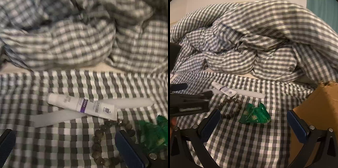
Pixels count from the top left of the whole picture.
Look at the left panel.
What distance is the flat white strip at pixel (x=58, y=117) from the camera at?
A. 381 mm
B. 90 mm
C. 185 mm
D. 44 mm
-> C
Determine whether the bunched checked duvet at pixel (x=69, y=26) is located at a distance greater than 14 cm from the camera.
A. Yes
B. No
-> A
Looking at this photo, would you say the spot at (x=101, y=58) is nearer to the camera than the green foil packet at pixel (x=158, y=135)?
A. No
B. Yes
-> A
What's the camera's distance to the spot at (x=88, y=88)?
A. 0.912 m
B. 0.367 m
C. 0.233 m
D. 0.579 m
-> C
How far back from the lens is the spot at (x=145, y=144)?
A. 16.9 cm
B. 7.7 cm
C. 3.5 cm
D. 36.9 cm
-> A
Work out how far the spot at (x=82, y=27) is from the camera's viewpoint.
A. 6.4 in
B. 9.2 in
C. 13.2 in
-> B
